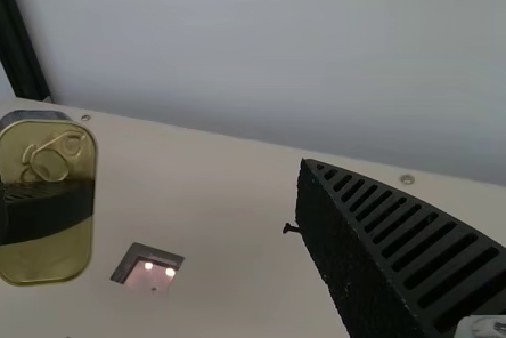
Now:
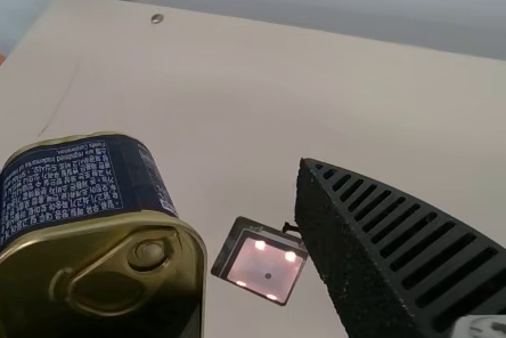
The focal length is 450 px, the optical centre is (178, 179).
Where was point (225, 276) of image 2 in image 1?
[120, 286]
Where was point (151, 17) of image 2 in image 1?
[81, 116]
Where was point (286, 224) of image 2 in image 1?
[168, 251]
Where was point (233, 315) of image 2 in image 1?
[124, 312]
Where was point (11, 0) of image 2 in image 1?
out of view
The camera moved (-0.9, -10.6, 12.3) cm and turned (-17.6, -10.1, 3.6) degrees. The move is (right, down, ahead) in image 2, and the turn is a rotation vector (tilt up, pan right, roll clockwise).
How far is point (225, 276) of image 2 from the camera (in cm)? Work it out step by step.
In image 1: (120, 286)
Lens distortion: small
With the camera's turn undone = (120, 286) rotated by (17.6, 10.1, -3.6) degrees = (203, 146)
Shift in y = 146 - 276 = -130 px
Pixels from centre = 146 - 179 = -33 px
Depth = (focal length * move down - pixels from centre * move ahead) / shift = (450 * (-10.6) - (-33) * 12.3) / (-130) = (-4770 - (-405.9)) / (-130) = -4364.1 / (-130) = 33.6 cm
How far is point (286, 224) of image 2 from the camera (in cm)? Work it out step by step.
In image 1: (168, 251)
Lens distortion: small
With the camera's turn undone = (168, 251) rotated by (17.6, 10.1, -3.6) degrees = (249, 109)
Shift in y = 109 - 224 = -115 px
Pixels from centre = 109 - 179 = -70 px
Depth = (focal length * move down - pixels from centre * move ahead) / shift = (450 * (-10.6) - (-70) * 12.3) / (-115) = (-4770 - (-861)) / (-115) = -3909 / (-115) = 34.0 cm
